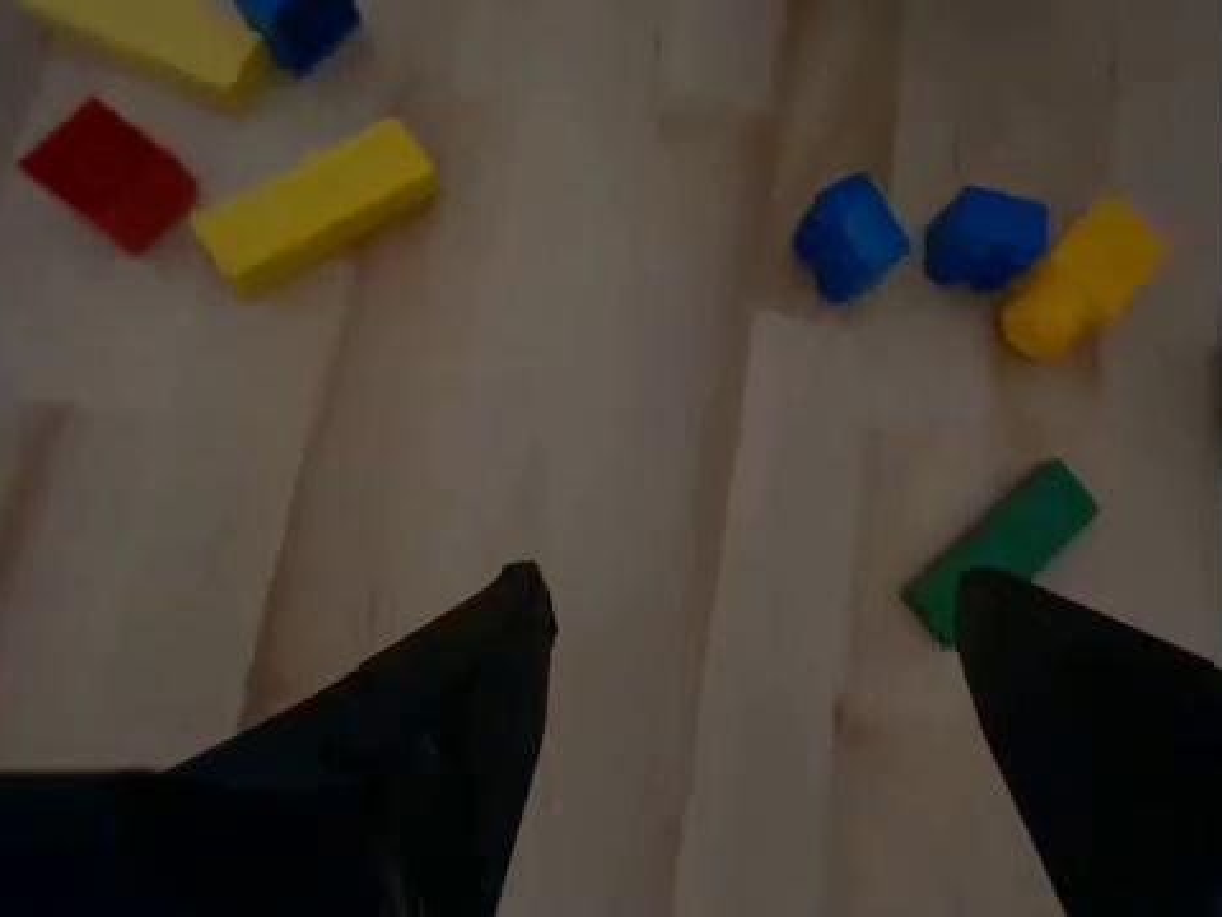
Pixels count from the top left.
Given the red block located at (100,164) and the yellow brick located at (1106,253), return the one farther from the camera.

the yellow brick

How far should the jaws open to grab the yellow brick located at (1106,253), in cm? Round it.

3 cm

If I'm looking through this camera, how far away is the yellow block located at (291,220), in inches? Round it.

10 in

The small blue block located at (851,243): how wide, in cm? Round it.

3 cm

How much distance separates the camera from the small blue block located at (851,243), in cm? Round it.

28 cm

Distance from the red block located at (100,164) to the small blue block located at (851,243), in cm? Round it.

24 cm

